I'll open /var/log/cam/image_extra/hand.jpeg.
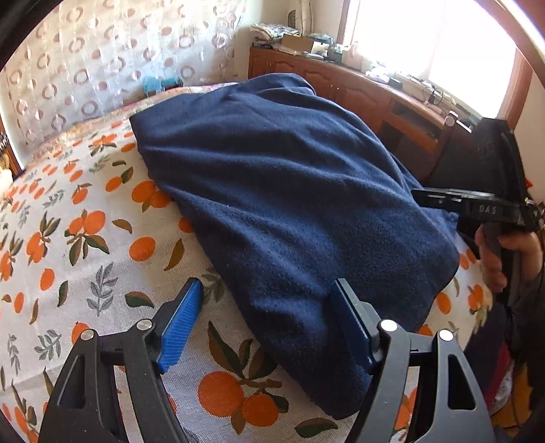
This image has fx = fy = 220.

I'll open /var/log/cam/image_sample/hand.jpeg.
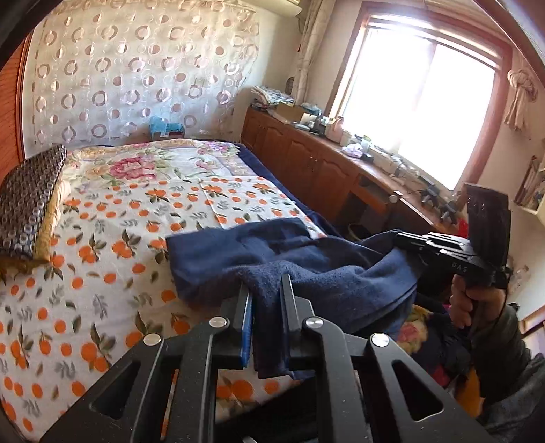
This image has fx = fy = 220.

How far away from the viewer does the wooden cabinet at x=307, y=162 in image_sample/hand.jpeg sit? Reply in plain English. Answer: Roughly 163.6 centimetres.
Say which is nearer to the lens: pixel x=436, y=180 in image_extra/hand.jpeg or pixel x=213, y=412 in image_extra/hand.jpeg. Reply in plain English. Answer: Pixel x=213, y=412 in image_extra/hand.jpeg, I think.
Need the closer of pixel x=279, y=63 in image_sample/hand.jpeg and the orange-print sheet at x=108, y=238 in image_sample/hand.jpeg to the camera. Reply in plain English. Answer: The orange-print sheet at x=108, y=238 in image_sample/hand.jpeg, by the look of it.
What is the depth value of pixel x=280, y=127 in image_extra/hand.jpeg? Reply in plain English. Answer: The camera is 16.8 centimetres from pixel x=280, y=127 in image_extra/hand.jpeg.
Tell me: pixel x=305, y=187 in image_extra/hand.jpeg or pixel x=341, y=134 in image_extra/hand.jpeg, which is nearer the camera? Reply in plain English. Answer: I'd say pixel x=305, y=187 in image_extra/hand.jpeg.
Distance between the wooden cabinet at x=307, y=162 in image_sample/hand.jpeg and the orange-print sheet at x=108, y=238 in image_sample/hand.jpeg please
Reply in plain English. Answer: About 153.8 centimetres.
